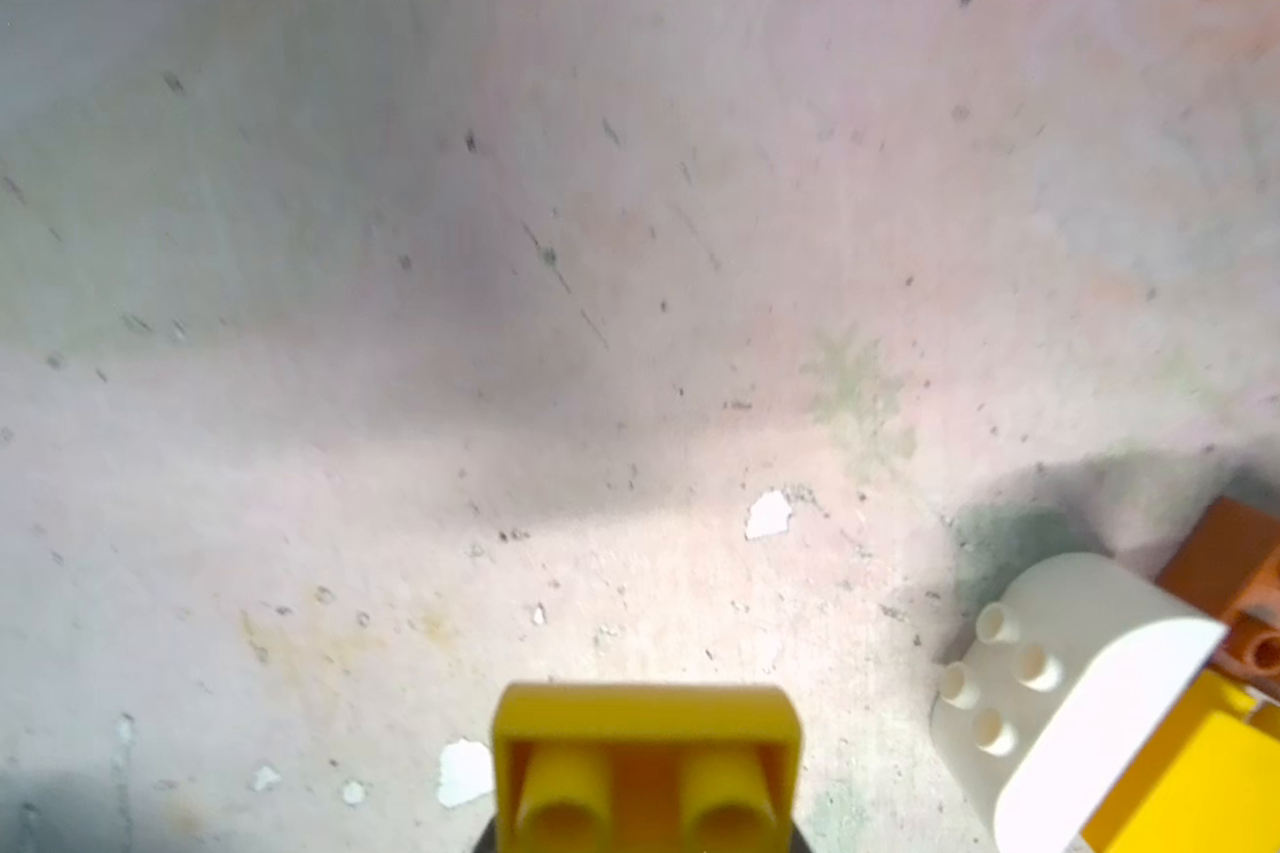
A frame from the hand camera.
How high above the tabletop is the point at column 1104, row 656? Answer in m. 0.030m
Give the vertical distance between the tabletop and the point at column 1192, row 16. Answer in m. 0.000m
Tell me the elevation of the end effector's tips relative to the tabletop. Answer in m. 0.070m
